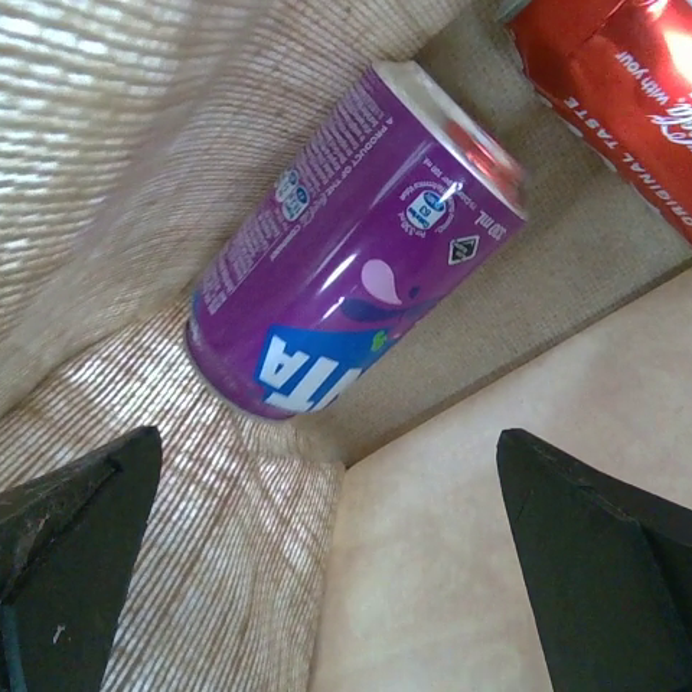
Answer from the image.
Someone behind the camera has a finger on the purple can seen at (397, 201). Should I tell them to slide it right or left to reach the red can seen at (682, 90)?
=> right
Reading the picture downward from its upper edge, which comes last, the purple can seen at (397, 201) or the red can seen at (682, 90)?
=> the purple can
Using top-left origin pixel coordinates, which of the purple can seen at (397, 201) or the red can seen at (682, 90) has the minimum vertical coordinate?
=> the red can
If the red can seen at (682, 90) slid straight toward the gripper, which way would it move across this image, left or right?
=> left
